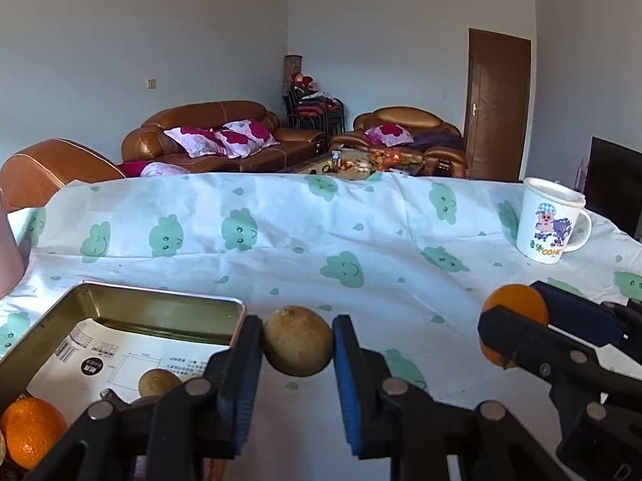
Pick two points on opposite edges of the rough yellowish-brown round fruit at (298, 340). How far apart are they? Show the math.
Real size: about 2.5 cm
Opposite edges: (298, 306), (298, 376)
Size in the image = 376 - 306 = 70 px
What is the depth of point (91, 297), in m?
0.227
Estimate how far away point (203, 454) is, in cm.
6.4
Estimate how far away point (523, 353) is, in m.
0.092
